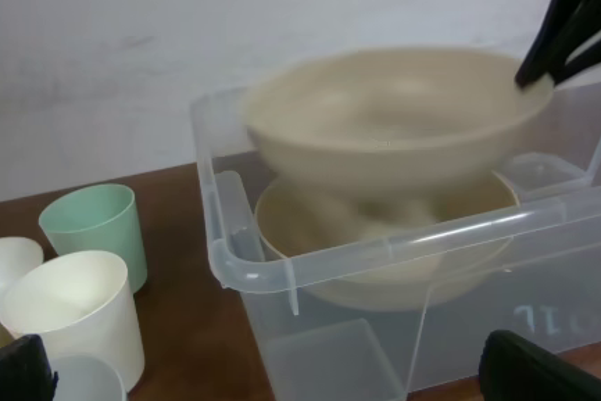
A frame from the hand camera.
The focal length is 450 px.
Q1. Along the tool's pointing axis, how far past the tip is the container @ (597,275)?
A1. 134 mm

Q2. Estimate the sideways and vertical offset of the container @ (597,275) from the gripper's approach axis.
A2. 182 mm right and 76 mm down

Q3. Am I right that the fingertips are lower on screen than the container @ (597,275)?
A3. yes

